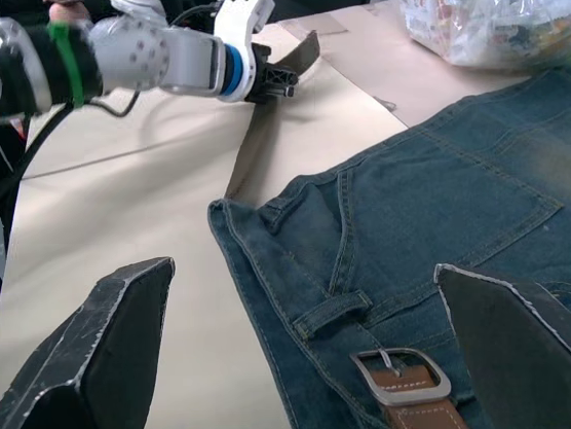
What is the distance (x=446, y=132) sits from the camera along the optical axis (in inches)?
15.27

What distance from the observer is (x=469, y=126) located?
0.39 meters

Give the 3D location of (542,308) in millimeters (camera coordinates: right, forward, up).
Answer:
(46, 72, -17)

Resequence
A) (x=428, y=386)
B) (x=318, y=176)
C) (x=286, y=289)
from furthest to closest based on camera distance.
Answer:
(x=318, y=176)
(x=286, y=289)
(x=428, y=386)

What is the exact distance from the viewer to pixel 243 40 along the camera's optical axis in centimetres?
39.3

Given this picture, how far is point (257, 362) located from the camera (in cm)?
22.8

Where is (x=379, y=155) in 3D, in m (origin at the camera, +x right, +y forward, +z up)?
(0.083, 0.362, 0.052)

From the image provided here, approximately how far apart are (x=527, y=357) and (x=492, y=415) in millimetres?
19

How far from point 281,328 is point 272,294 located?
24 mm

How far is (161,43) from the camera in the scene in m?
0.33

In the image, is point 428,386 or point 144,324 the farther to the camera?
point 428,386

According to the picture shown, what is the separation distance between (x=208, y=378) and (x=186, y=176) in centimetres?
19.8

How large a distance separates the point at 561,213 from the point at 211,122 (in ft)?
1.09

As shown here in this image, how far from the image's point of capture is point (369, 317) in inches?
9.29

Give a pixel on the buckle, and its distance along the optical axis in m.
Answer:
[401, 377], 0.191 m

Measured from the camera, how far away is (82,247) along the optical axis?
0.31 m

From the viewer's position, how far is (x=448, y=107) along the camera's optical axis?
1.371 ft

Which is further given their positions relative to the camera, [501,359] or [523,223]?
[523,223]
